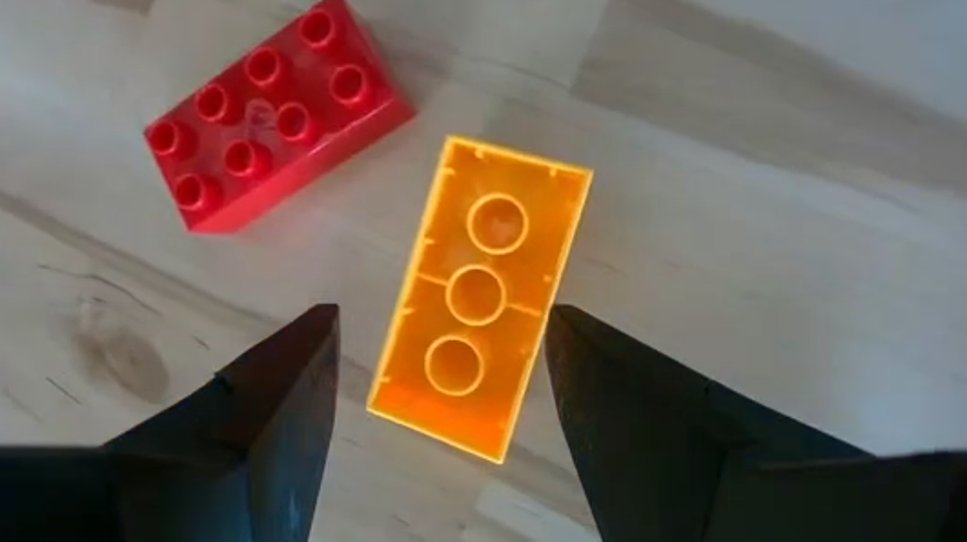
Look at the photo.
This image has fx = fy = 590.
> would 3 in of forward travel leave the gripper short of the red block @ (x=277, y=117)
no
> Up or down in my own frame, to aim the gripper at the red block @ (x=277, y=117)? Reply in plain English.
Go up.
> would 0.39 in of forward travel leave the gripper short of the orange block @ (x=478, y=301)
yes
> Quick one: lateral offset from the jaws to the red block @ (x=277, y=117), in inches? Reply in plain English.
Should be 1.6 in to the left.
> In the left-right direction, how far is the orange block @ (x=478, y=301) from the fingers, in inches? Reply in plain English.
I'd say 0.3 in to the right.
